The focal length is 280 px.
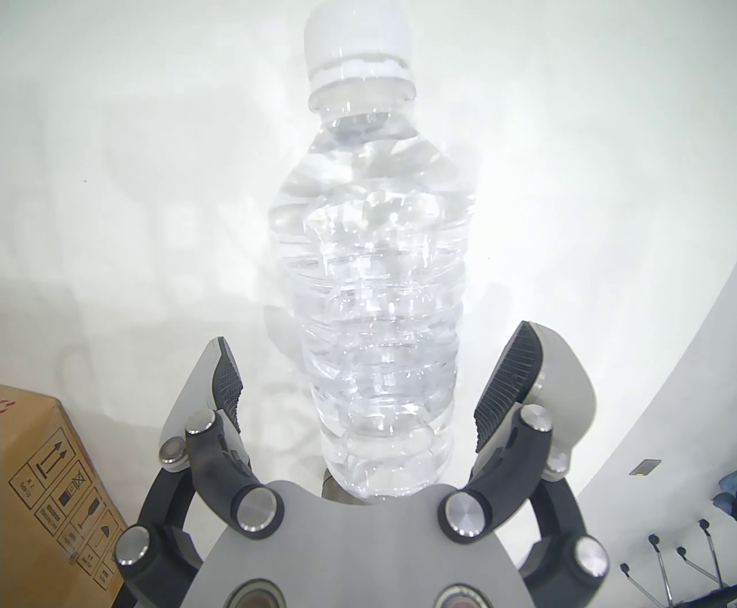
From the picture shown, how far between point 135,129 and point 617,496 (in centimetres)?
209.7

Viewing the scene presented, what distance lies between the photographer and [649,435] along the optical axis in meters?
1.155

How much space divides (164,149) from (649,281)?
260 millimetres

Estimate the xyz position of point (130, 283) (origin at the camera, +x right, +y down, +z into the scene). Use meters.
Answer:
(-0.120, -0.012, 0.138)

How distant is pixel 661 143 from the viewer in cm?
12.5

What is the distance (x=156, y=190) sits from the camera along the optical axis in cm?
12.4

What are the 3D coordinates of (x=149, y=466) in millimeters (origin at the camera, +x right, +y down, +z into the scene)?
(-156, 114, 196)

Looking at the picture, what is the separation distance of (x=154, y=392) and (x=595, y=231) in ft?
0.883

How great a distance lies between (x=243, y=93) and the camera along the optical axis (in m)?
0.112

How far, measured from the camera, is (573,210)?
136 millimetres

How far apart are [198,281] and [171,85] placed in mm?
87

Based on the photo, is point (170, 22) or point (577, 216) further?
point (577, 216)

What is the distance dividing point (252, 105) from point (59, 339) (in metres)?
0.170

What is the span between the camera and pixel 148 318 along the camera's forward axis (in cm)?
14.6

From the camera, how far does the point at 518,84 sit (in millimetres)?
116

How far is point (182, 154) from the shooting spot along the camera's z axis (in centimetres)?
11.9

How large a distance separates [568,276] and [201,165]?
193 millimetres

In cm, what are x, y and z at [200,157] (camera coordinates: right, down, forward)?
(-7.4, -6.7, 12.0)

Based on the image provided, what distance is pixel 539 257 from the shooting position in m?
0.145
